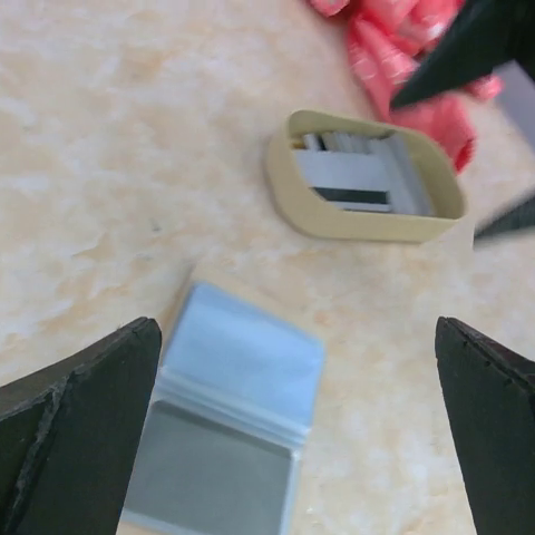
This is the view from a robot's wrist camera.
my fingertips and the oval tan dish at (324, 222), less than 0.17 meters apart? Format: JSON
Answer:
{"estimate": false}
